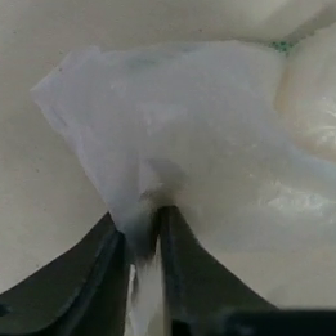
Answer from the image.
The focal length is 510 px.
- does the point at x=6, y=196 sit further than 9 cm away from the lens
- Yep.
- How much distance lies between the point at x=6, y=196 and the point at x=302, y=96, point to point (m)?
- Approx. 0.106 m.
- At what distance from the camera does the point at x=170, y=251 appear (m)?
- Approx. 0.106 m.
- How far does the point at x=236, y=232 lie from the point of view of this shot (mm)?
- Approx. 147 mm.
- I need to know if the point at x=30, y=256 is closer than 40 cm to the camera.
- Yep.
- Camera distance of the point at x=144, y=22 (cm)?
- Approx. 15.8 cm.
